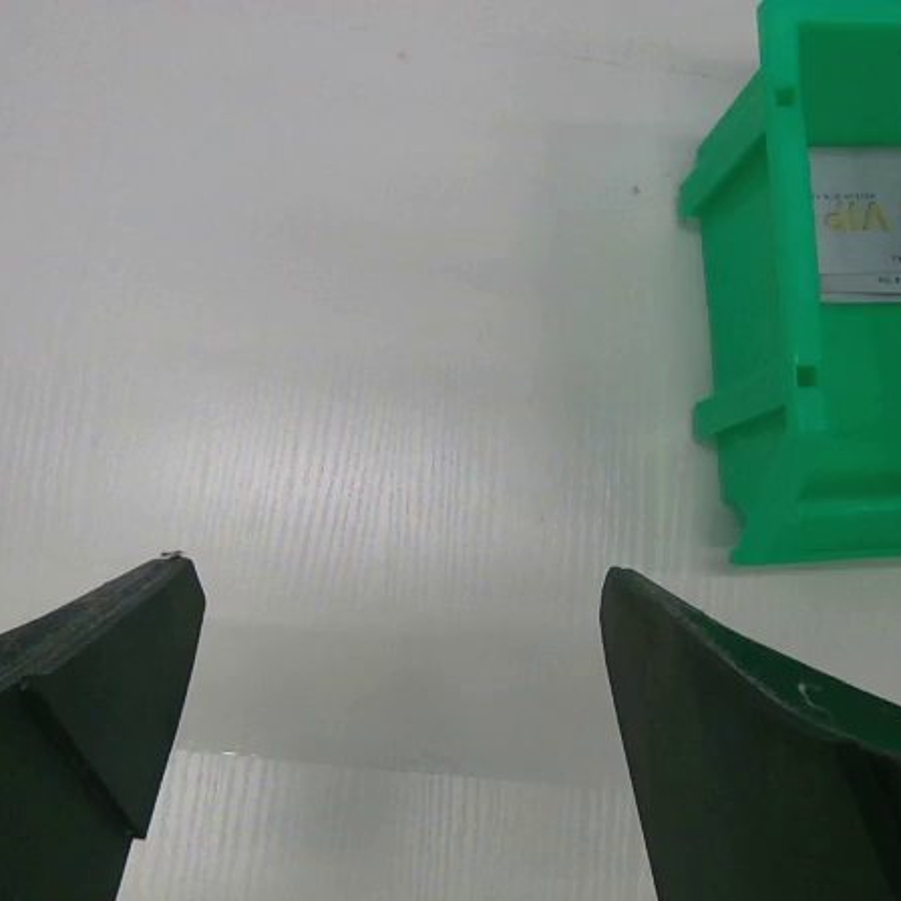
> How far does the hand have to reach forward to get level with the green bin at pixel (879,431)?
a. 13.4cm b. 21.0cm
a
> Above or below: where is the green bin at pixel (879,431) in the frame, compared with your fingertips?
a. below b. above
b
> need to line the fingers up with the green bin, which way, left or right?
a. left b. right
b
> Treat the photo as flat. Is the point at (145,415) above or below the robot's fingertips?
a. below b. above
b
